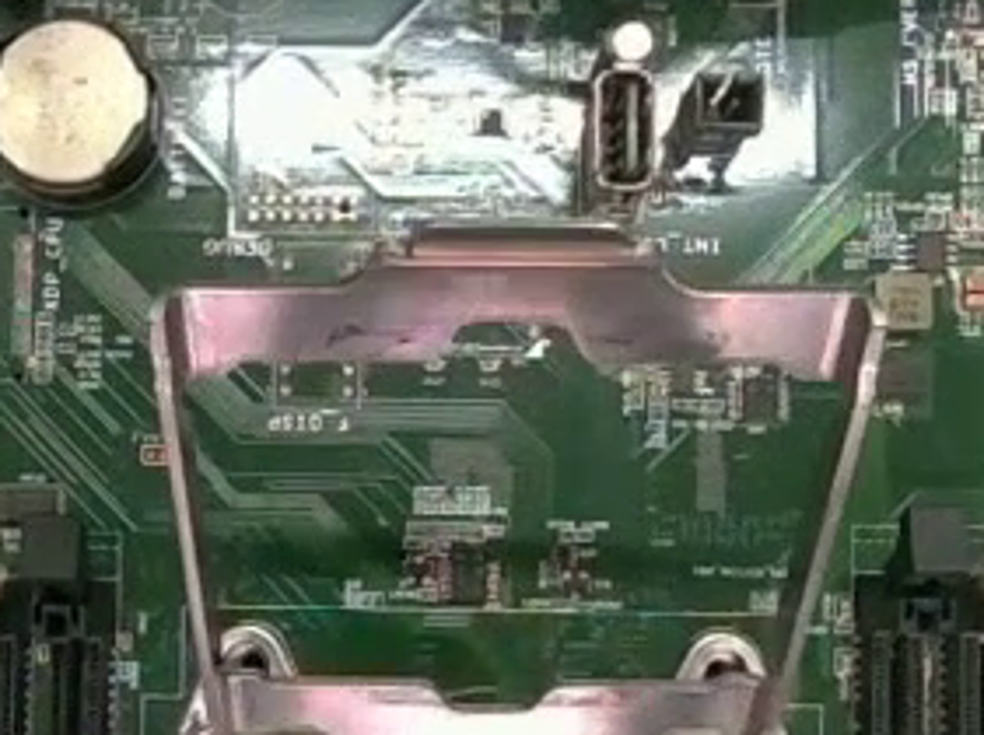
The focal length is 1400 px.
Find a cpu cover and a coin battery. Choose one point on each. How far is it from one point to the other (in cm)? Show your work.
Cpu cover: at (506, 309), depth ≈ 16.4 cm
Coin battery: at (64, 106), depth ≈ 16.3 cm
Difference in the image plane ≈ 5.7 cm
Depth difference = 16.4 − 16.3 = 0.1 cm
Distance = √(difference in the image plane² + depth difference²) = √(5.7² + 0.1²) = 5.7 cm
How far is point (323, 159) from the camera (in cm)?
16.8
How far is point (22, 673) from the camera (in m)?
0.162
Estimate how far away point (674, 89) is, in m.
0.168
